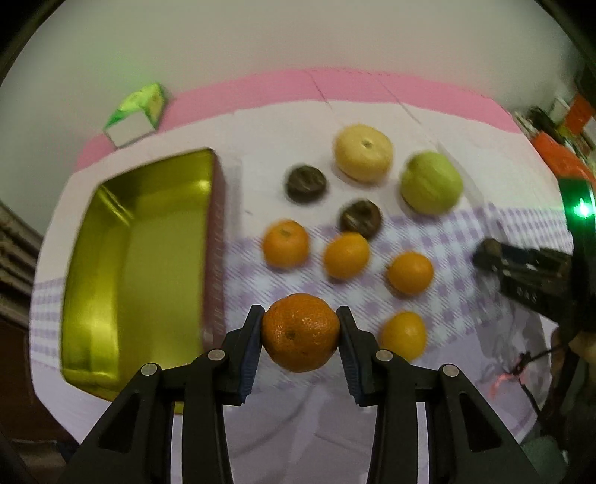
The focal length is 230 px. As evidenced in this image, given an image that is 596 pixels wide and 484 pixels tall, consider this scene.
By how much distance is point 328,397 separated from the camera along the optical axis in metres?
0.154

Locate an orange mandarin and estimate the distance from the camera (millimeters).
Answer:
(301, 333), 96 millimeters

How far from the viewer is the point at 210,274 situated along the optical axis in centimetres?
15.7

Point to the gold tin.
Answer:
(93,268)

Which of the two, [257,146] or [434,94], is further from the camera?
[434,94]

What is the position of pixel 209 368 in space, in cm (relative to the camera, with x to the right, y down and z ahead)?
(-3.1, 4.0, 6.9)

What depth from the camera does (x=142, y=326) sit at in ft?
0.575

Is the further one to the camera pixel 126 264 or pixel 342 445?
pixel 126 264

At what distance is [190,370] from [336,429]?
14.2 centimetres

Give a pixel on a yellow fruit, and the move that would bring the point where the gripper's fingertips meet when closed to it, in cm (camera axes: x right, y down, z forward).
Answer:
(364, 152), offset (6.6, -13.5, 7.7)

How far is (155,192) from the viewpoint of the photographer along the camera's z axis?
241 millimetres

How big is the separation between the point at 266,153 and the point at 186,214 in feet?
0.400

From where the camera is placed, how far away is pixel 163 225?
222 mm

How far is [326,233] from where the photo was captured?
21.4 cm

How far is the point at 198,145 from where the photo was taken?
10.99 inches

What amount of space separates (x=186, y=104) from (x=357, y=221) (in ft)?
1.337

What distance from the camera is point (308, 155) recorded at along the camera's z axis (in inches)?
10.26

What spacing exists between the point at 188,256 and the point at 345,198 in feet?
0.558

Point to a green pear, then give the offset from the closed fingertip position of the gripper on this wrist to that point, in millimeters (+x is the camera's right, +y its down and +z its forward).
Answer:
(432, 182), offset (123, -99, 48)

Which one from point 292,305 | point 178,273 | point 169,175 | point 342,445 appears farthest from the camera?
point 169,175

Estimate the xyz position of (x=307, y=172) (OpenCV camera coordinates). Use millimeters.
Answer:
(9, -79, 218)

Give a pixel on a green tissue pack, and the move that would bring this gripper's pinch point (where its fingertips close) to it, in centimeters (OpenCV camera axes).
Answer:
(140, 111), offset (-26.9, -27.4, 13.3)
